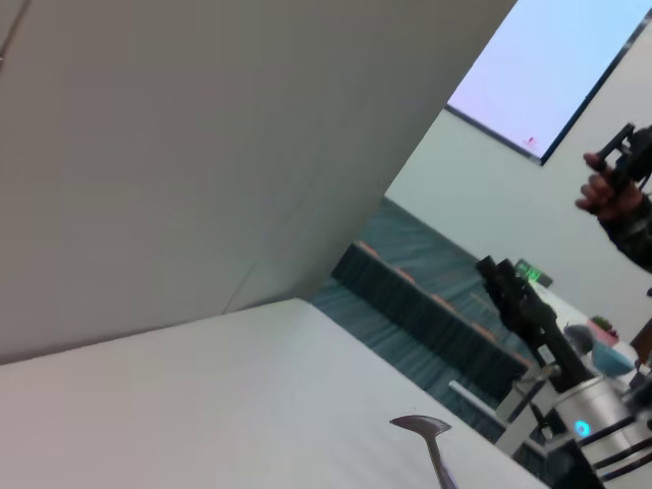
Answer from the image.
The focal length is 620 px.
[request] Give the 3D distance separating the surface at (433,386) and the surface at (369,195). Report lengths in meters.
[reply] 1.9
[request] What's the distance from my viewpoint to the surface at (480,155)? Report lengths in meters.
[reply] 4.5
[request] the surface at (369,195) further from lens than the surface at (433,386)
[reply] no
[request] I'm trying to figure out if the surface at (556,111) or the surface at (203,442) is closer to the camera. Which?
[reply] surface at (203,442)
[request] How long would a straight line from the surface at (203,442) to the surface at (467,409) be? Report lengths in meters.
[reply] 2.3
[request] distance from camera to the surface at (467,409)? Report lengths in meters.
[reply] 2.6
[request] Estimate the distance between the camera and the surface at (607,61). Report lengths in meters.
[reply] 4.0
